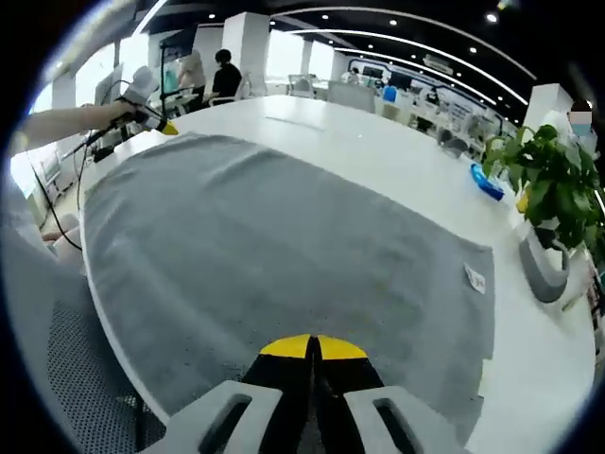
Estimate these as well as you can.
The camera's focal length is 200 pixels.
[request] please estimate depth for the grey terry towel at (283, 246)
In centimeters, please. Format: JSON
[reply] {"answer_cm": 18.4}
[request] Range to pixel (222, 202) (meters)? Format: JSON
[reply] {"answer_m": 0.217}
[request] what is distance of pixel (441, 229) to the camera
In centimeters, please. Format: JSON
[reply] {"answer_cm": 23.6}
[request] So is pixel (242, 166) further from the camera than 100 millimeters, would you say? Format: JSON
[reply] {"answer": true}
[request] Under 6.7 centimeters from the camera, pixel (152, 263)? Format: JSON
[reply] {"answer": false}
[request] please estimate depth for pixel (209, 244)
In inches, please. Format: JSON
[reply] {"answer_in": 6.9}
